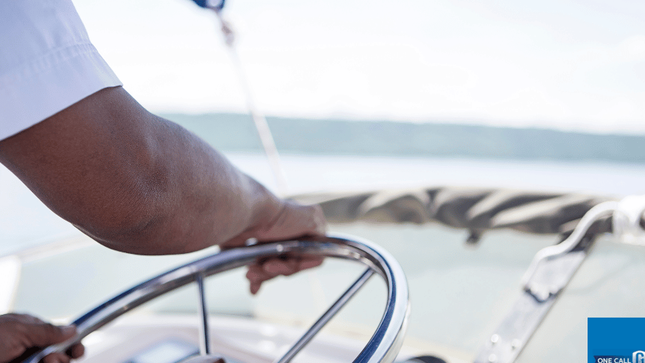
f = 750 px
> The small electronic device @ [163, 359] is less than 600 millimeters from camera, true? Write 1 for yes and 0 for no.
0
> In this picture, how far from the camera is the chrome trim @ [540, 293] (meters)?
1.133 meters
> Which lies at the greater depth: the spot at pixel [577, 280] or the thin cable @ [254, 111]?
The thin cable @ [254, 111]
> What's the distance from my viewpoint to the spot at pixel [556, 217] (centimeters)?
115.1 centimeters
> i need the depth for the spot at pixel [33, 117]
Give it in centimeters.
49.0 centimeters
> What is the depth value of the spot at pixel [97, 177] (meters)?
0.520 meters
